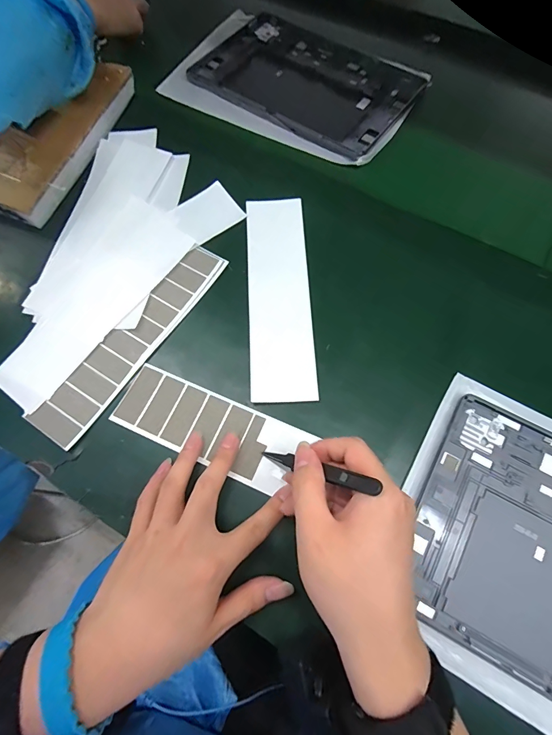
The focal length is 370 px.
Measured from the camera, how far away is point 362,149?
41.4 centimetres

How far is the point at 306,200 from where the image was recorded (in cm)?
38.6

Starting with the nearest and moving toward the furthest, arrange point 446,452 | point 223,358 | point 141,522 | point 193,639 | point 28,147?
point 193,639, point 141,522, point 446,452, point 223,358, point 28,147

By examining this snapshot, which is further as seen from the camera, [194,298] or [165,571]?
[194,298]

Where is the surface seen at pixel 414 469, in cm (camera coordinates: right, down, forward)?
(10.8, 8.0, 28.8)

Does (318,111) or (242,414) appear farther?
(318,111)

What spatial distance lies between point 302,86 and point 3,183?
362mm

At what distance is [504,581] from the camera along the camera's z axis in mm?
264

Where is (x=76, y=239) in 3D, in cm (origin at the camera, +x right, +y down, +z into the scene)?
(-20.3, -13.1, 38.1)

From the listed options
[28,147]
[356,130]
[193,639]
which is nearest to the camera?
[193,639]

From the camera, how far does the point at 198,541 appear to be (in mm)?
249

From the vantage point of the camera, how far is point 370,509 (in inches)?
8.16

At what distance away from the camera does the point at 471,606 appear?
257mm

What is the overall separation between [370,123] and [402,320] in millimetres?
262

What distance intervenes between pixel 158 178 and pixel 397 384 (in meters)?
0.329

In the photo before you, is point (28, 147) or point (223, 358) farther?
point (28, 147)

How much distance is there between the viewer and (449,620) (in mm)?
254

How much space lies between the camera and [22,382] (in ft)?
1.081

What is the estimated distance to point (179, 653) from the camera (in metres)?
0.225

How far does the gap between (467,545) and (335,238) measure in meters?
0.288

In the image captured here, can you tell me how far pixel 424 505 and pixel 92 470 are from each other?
10.32 inches

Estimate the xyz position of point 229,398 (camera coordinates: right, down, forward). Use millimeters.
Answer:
(-40, 27, 319)

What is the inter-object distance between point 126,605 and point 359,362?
244 millimetres
